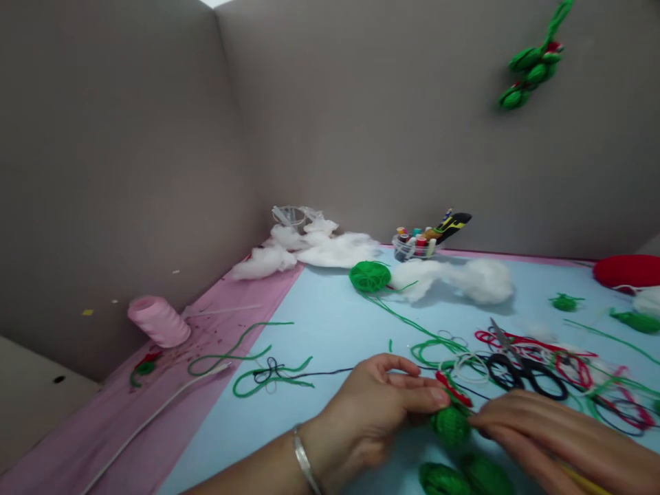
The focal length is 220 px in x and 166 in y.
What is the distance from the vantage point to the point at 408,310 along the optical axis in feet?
1.294

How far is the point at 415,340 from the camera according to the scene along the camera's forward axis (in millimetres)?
340

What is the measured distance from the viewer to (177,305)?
372 millimetres

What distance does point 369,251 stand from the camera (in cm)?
54.8

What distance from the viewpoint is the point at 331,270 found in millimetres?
501

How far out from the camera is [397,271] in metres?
0.438

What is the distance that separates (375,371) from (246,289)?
29.9 cm

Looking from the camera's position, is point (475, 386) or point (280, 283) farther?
point (280, 283)

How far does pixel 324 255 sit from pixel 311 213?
14.3 cm

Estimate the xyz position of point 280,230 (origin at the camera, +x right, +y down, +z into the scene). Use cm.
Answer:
(-11.4, -5.1, 48.4)

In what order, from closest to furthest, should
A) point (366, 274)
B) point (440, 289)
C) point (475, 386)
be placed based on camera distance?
point (475, 386)
point (366, 274)
point (440, 289)

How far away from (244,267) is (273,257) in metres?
0.066

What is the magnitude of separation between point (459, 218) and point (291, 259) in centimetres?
34.7

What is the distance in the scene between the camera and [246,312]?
37.0 cm

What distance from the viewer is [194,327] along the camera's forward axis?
33.6 cm

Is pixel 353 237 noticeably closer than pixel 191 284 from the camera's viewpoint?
No

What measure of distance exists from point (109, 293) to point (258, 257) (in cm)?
29.9

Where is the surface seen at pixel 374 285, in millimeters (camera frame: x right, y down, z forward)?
(74, 88, 398)

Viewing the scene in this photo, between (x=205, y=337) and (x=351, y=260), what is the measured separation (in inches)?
13.28

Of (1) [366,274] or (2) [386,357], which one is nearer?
(2) [386,357]

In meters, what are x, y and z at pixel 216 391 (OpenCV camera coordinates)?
(-0.142, 0.239, 0.249)

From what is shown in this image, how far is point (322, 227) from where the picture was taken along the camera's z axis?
0.544 m

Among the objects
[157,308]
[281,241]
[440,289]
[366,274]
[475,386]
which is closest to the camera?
[157,308]
